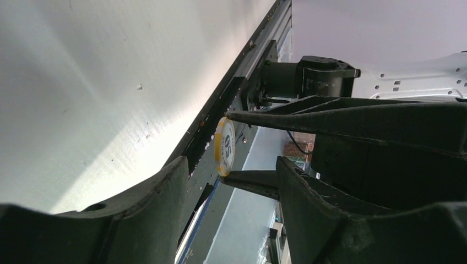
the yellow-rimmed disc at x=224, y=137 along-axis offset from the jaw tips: 1.1 cm
